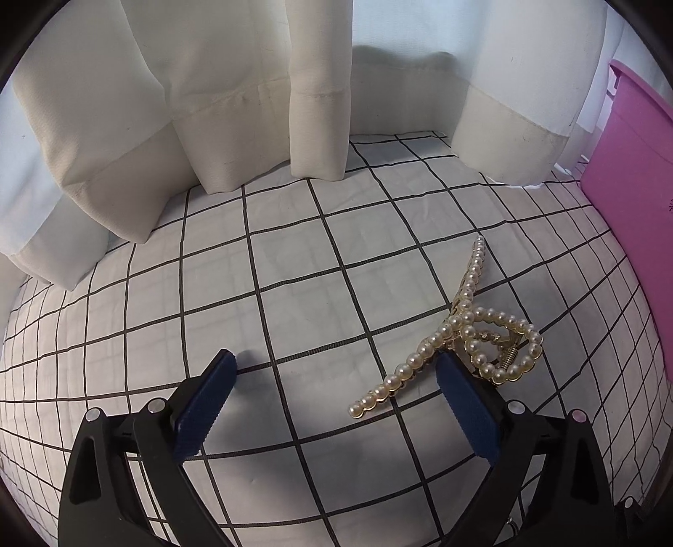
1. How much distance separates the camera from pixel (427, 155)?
19.4cm.
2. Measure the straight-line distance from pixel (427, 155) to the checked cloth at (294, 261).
15.0cm.
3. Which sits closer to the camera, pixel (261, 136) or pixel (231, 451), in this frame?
Pixel (231, 451).
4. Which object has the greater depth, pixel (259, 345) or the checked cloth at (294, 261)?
The checked cloth at (294, 261).
